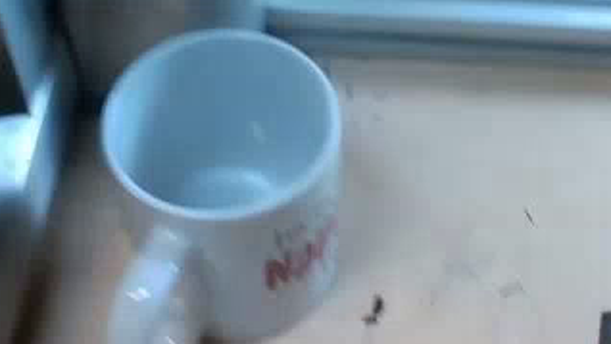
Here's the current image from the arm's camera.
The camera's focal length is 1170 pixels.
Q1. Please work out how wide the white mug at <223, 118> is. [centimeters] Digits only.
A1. 7.4

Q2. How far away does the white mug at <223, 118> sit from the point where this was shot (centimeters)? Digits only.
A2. 44.4

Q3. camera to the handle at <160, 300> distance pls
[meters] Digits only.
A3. 0.377

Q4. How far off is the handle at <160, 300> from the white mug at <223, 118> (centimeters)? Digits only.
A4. 9.2

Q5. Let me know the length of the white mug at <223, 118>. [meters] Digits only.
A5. 0.117

